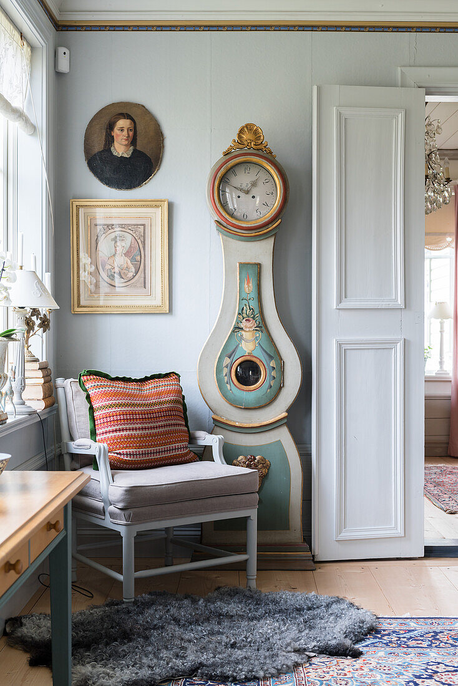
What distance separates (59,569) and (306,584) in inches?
50.7

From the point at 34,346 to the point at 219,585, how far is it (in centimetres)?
140

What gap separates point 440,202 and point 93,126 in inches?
94.6

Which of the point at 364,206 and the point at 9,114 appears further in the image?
the point at 364,206

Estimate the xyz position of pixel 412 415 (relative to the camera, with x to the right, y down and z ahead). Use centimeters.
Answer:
(91, 36, 287)

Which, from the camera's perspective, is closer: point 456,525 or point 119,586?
point 119,586

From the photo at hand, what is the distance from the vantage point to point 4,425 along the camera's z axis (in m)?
2.13

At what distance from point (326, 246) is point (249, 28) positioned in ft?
3.88

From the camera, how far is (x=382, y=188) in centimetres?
283

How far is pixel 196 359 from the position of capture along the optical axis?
2975mm

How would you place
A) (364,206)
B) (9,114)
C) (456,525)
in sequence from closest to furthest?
(9,114) < (364,206) < (456,525)

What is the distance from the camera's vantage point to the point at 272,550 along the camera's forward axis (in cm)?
275

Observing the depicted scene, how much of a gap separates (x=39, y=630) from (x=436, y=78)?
9.99ft

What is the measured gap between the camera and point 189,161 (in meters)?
2.94

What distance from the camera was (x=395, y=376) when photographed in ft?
9.37

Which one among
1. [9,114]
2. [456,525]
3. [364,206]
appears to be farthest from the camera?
[456,525]

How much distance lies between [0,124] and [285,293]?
5.09 feet

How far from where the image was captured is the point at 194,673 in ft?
6.07

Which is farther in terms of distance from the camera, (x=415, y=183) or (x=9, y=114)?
(x=415, y=183)

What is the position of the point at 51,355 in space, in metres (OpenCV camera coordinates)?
(-0.88, 0.06, 2.86)

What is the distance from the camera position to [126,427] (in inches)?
98.0

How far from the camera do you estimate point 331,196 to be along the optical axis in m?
2.80

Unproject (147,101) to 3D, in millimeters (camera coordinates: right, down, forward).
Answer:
(-412, -1221, 2926)
